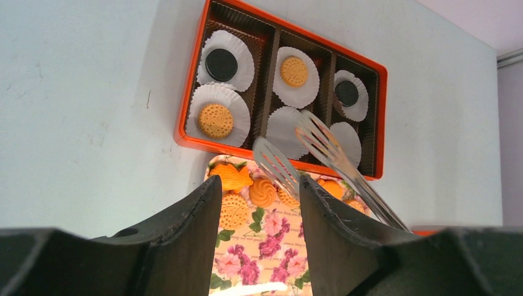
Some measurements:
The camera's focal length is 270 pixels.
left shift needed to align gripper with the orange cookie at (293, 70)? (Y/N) N
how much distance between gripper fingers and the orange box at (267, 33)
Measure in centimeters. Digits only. 31.0
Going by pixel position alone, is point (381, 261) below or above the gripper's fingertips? below
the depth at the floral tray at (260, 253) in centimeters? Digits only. 37.6
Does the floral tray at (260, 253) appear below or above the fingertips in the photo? below
